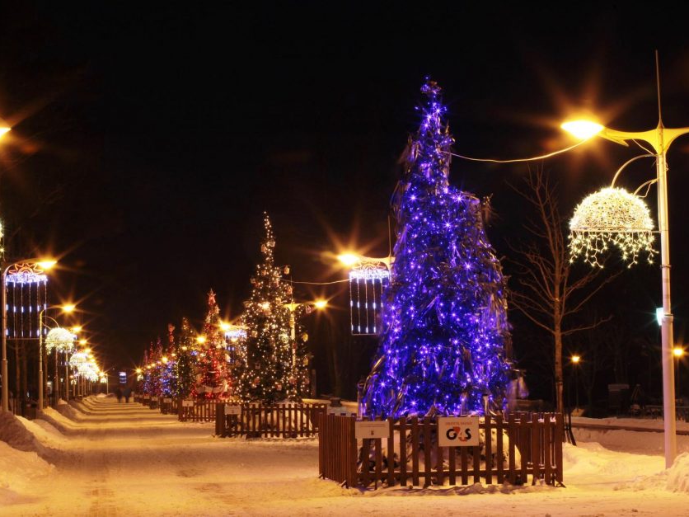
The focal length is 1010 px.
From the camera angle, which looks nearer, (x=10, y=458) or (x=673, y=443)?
(x=673, y=443)

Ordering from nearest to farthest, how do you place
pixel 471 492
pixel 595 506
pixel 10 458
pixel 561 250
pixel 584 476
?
pixel 595 506
pixel 471 492
pixel 584 476
pixel 10 458
pixel 561 250

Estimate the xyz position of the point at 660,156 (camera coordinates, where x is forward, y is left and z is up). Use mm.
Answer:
(17000, -5315, 1719)

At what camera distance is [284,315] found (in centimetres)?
3907

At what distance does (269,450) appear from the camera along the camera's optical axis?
30304 millimetres

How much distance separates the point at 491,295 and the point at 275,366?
773 inches

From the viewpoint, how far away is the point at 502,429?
17.4 meters

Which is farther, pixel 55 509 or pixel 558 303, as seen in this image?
pixel 558 303

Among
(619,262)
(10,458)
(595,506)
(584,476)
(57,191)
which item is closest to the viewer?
(595,506)

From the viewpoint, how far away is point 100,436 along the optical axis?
4104 centimetres

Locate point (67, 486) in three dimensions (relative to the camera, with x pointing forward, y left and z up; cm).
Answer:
(2044, 563, -465)

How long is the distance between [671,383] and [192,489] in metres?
8.73

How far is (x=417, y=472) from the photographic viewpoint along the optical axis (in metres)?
17.2

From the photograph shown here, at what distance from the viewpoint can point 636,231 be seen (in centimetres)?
1751

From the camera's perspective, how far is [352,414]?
59.3 feet

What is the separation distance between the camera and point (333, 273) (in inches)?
2758

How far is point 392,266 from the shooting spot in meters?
20.3

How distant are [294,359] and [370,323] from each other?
243 inches

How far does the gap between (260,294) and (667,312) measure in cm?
2346

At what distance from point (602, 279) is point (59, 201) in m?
32.7

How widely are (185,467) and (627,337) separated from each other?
45.8 meters

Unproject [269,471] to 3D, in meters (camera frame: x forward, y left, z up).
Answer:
(22.81, 1.71, -4.82)

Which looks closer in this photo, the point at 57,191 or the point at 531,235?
the point at 57,191
